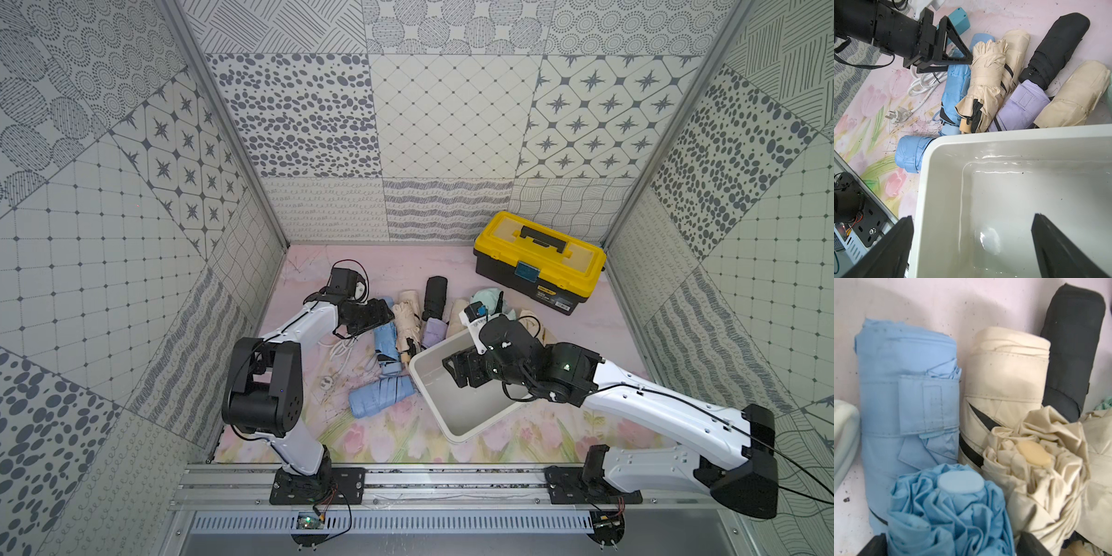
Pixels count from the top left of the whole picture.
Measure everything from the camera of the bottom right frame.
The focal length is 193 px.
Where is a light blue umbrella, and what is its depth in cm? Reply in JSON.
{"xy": [950, 507], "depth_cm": 7.6}
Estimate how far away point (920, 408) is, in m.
0.10
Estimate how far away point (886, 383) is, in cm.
9.7
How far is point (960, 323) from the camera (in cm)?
15.9
